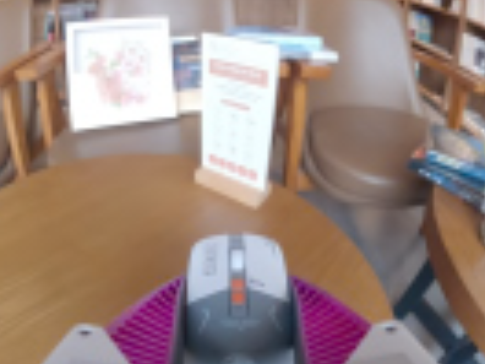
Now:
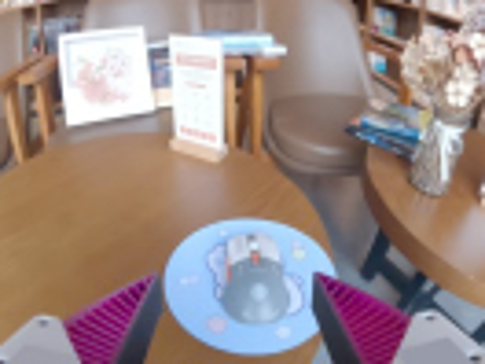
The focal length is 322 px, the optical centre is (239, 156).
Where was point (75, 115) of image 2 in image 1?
[83, 118]
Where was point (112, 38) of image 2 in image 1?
[130, 29]
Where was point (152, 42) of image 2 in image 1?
[177, 35]
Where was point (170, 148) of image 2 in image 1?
[197, 182]
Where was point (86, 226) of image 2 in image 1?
[81, 295]
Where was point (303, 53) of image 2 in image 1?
[347, 58]
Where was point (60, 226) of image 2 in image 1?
[48, 290]
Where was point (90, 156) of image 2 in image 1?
[92, 184]
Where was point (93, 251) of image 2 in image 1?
hidden
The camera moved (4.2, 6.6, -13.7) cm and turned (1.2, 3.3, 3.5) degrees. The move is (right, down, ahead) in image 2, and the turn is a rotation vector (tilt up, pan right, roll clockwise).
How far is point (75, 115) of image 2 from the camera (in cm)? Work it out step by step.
Same point in image 1: (83, 118)
Lens distortion: too large to triangulate
Depth by eye ≈ 87.0 cm
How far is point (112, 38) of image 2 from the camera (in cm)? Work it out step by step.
Same point in image 1: (130, 29)
Lens distortion: too large to triangulate
Depth by eye ≈ 90.3 cm
